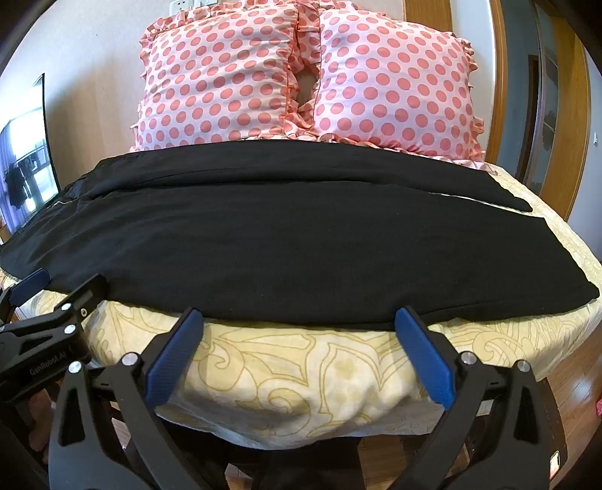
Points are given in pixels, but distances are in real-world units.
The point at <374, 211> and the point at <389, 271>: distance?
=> I get 0.073 m.
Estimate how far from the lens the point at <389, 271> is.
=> About 0.134 m from the camera.
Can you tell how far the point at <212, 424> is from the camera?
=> That's 0.092 m.
